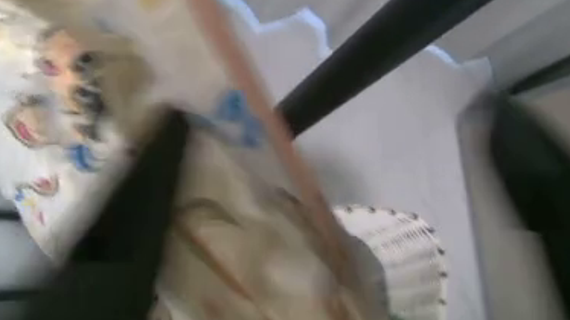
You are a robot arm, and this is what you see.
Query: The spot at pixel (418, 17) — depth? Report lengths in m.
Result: about 0.169 m
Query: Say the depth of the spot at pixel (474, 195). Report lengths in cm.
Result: about 139.8 cm
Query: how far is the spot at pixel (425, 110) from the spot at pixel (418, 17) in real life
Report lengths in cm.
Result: about 131.3 cm
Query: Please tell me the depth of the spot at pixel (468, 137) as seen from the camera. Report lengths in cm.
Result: about 145.1 cm
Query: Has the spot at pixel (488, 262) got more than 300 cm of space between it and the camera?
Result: nope
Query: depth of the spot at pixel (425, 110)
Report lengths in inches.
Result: about 56.1 in
